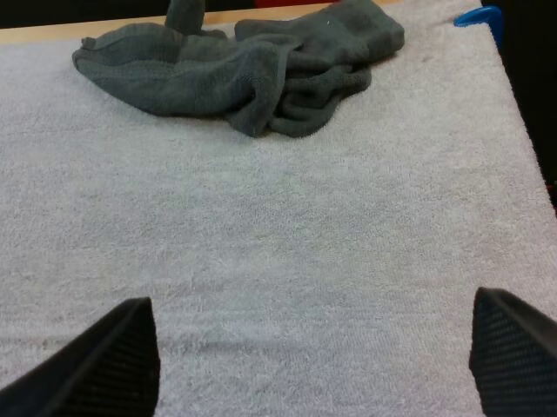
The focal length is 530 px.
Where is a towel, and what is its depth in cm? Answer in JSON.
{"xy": [281, 78], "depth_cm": 49.3}
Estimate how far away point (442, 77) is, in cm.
53.9
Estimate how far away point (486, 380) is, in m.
0.106
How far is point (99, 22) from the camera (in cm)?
71.8
